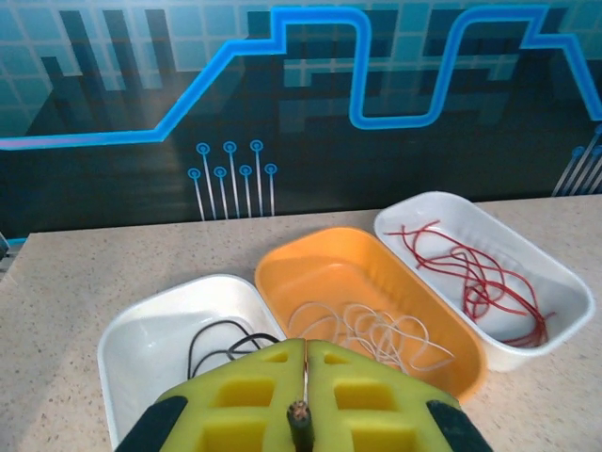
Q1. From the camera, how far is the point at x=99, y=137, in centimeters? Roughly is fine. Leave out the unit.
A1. 47

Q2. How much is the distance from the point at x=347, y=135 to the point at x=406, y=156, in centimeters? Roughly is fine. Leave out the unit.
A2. 10

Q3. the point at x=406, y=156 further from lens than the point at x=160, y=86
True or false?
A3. True.

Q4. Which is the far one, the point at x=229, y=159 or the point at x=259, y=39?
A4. point at x=229, y=159

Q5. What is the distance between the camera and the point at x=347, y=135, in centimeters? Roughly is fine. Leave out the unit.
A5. 52

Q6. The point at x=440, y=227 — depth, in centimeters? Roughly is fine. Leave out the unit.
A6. 56

